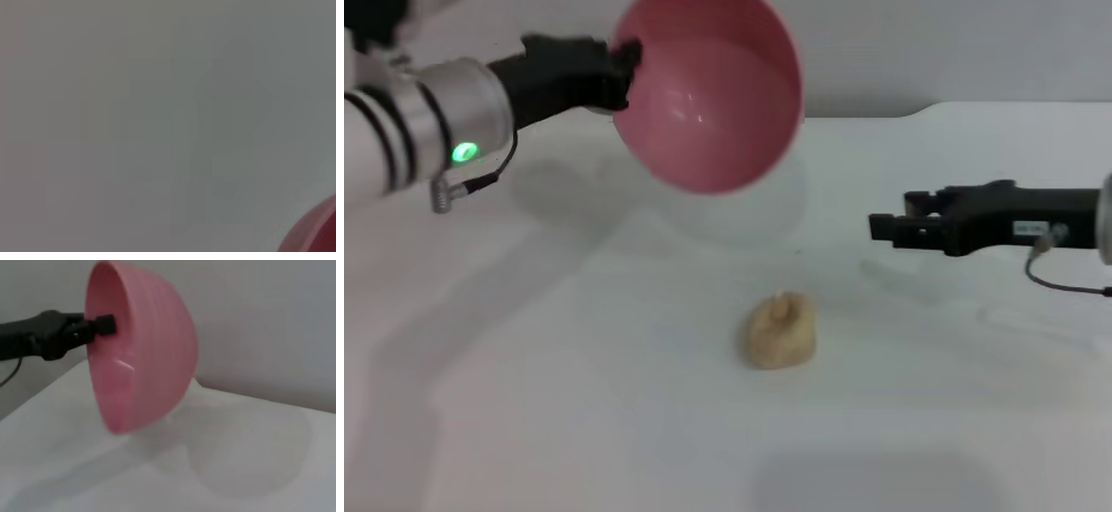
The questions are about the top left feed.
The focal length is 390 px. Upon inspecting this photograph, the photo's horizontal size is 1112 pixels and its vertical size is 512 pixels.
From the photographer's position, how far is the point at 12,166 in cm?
29.2

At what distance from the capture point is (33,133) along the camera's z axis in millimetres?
296

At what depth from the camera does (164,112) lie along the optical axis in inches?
12.88

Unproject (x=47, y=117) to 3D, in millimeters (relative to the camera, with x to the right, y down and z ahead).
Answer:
(-92, -6, 299)

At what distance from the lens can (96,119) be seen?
0.309 m

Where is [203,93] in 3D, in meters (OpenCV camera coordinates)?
(0.031, -0.028, 0.338)

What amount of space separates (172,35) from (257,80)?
88 mm

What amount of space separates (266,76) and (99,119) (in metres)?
0.155

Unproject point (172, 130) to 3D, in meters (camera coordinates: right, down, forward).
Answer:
(0.004, 0.004, 0.331)

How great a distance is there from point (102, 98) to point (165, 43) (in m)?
0.069

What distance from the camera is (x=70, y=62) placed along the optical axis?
306mm

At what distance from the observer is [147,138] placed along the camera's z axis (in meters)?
0.324

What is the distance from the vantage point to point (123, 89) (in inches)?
12.32

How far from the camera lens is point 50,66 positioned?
0.304m

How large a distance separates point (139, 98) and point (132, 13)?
69mm

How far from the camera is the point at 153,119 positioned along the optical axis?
32.4 centimetres

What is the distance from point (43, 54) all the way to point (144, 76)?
0.079 m

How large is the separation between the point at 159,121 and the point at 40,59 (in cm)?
10.4
